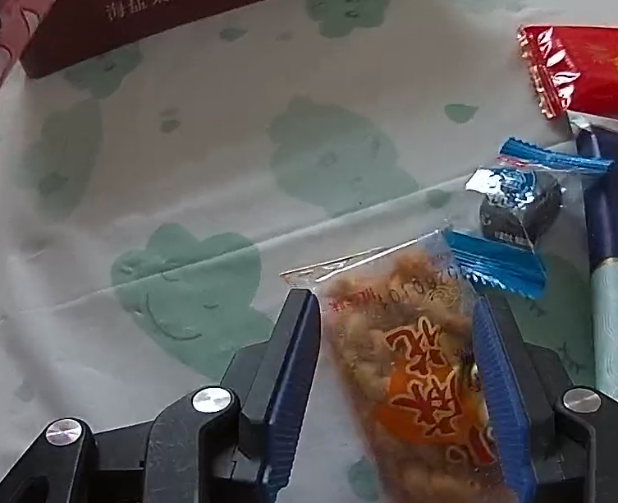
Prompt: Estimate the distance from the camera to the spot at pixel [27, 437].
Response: 13.9 centimeters

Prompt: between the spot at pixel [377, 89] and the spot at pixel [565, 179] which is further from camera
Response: The spot at pixel [377, 89]

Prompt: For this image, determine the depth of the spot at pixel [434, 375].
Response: 12.0 centimeters

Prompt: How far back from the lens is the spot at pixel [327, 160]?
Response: 18.5 centimeters

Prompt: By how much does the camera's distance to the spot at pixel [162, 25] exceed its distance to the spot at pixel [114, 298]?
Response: 7.8 centimeters

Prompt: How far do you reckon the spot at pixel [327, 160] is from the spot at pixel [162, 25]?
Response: 13.2 centimeters

